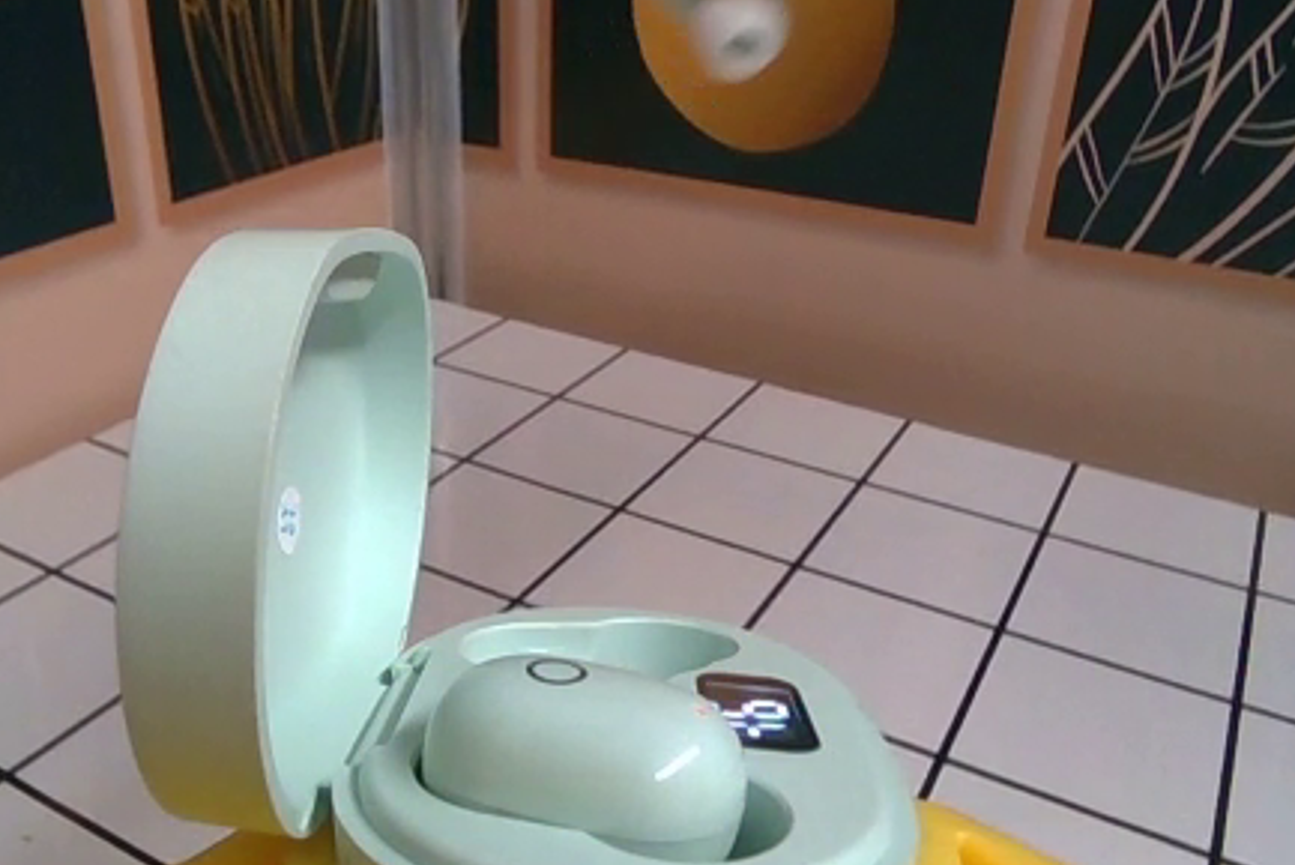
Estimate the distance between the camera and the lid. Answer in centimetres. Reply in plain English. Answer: Approximately 9.7 centimetres.
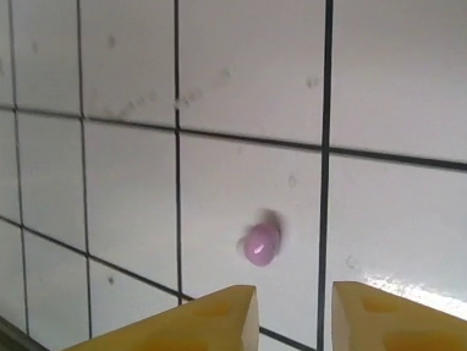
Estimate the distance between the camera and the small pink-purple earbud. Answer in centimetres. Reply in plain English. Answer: Approximately 23.7 centimetres.
